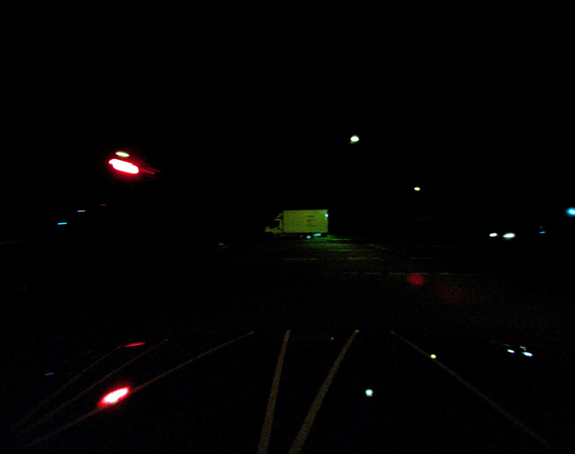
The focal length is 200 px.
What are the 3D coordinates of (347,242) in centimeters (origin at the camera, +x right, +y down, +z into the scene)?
(475, 105, 1621)

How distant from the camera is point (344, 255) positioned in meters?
10.1

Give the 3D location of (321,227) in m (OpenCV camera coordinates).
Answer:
(3.32, -0.20, 20.15)

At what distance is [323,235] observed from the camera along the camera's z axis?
21.4m

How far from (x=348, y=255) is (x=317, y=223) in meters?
10.0

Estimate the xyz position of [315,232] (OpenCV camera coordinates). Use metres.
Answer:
(2.77, 0.32, 20.69)

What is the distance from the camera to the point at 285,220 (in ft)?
67.0

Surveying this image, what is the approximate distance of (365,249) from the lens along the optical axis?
12.5 meters

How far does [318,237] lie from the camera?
20.7 metres

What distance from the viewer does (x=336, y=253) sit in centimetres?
1085

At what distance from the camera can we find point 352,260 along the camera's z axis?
29.6 feet

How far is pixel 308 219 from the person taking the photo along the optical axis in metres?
20.2

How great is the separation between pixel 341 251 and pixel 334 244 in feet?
10.6

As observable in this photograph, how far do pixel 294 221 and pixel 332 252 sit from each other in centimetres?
1044

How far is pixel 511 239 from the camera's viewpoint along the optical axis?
46.9ft

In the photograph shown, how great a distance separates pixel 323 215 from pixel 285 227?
3.98m
